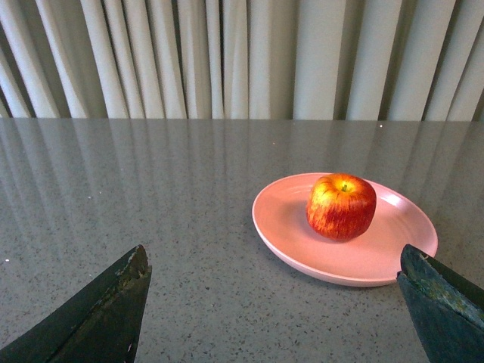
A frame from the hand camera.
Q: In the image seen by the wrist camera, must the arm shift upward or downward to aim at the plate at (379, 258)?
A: Down.
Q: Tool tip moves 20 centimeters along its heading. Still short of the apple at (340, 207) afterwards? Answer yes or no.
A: No.
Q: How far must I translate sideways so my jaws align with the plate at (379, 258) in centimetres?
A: 13.1 centimeters to the right.
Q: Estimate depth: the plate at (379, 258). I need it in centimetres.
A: Approximately 30.6 centimeters.
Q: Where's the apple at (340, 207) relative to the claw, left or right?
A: Right.
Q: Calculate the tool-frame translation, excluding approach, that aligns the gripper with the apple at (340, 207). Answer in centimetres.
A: 8.8 centimeters to the right, then 9.6 centimeters down.
